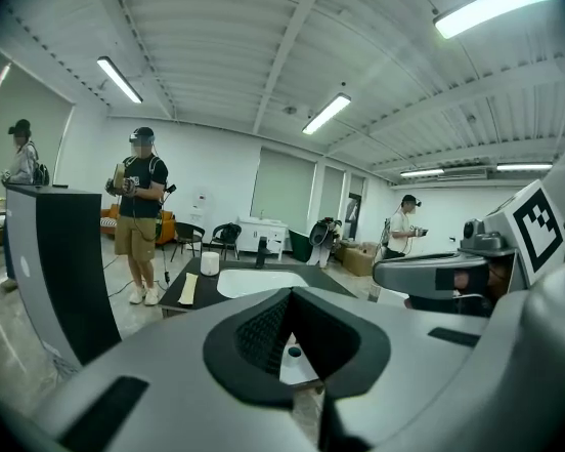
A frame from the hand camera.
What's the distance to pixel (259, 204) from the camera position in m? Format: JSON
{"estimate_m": 3.65}
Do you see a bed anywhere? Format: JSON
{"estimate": false}
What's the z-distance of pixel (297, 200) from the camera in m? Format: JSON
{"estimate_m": 3.98}
